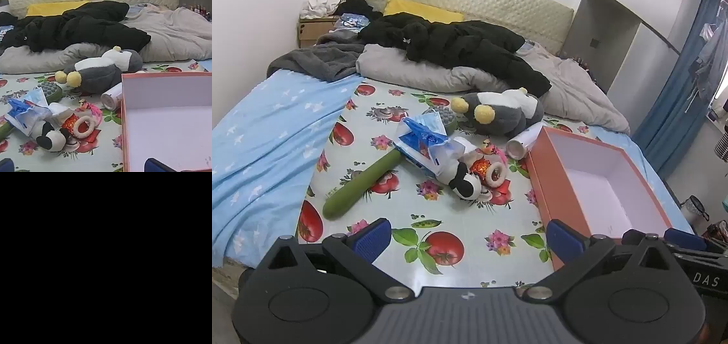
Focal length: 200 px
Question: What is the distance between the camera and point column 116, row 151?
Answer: 470 mm

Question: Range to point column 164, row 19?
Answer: 1225 mm

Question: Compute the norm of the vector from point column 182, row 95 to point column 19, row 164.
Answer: 495 mm

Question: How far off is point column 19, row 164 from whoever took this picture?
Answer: 438 mm

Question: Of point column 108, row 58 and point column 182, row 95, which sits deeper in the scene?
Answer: point column 108, row 58

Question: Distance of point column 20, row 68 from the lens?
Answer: 881 mm

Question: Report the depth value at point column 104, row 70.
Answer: 652 mm

